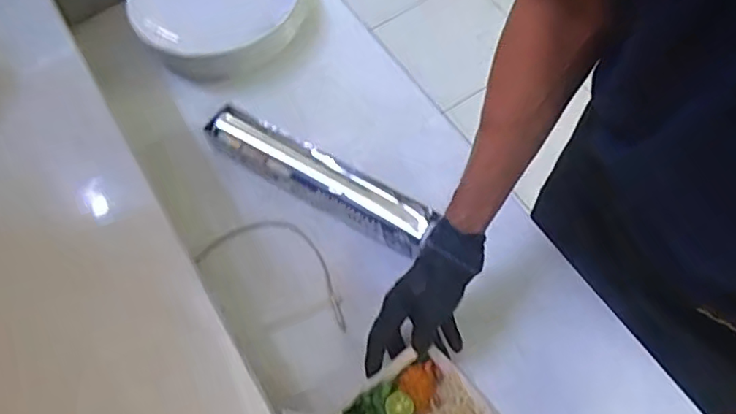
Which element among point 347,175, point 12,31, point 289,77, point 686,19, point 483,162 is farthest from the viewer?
point 289,77

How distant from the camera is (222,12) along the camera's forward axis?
86.2 centimetres

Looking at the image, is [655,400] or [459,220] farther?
[655,400]

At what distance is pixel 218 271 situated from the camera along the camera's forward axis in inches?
27.20

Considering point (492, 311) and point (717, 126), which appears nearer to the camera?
point (717, 126)

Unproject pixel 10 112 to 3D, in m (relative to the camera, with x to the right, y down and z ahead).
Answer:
(-0.334, -0.089, 0.557)

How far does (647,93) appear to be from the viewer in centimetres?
43.1

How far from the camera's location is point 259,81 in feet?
2.684

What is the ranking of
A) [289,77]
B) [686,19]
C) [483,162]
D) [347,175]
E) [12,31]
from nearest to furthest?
[686,19], [483,162], [12,31], [347,175], [289,77]

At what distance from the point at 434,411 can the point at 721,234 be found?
1.008 ft

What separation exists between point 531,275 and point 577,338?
3.32 inches

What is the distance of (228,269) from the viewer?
27.21 inches

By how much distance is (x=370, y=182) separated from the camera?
687mm

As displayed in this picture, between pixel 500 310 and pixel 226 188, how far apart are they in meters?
0.375

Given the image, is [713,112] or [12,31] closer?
[713,112]

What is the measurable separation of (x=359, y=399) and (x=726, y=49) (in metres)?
0.445

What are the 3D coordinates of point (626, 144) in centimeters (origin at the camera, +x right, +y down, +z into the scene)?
(20.8, -5.0, 44.6)

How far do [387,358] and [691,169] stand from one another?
12.96 inches

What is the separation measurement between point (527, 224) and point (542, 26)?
29.2cm

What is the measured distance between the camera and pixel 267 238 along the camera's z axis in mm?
707

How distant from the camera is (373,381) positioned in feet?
1.913

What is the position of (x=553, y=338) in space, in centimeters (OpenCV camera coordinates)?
(20.8, 14.7, 63.5)

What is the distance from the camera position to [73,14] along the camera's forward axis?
865mm
